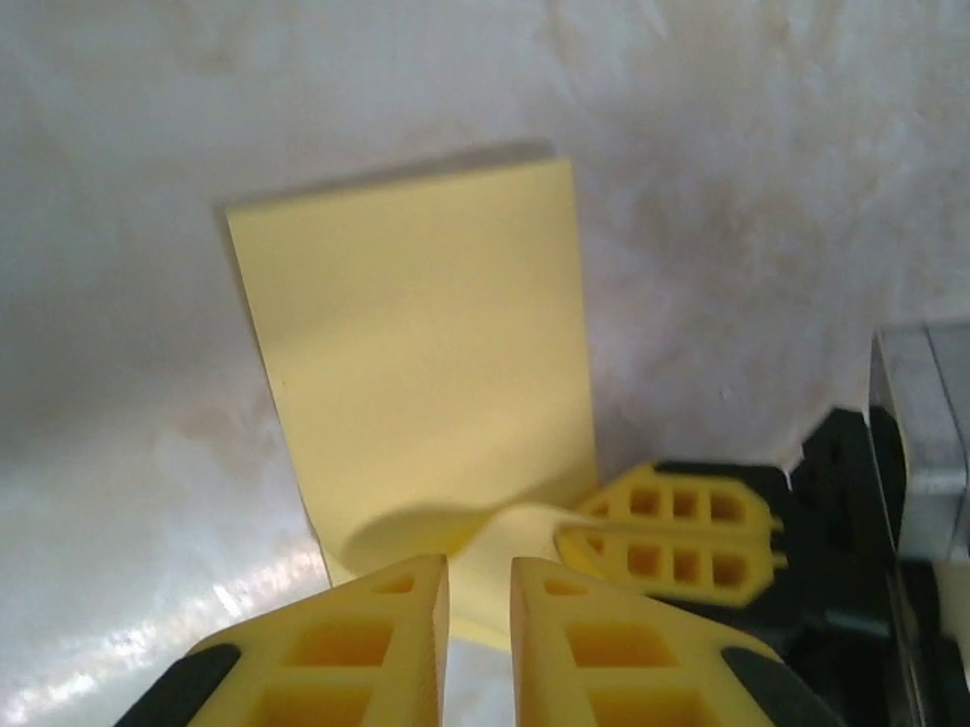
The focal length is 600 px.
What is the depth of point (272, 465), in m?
0.14
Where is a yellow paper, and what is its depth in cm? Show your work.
Location: (416, 303)
Edges: (398, 182), (460, 633)
Size in pixels = √((460 − 398)² + (633 − 182)²) = 455 px
Real size ≈ 13.0 cm
Depth = focal length × real size / size in pixels = 600 × 13.0 / 455 = 17.1 cm
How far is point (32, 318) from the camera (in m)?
0.11
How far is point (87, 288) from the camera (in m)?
0.11
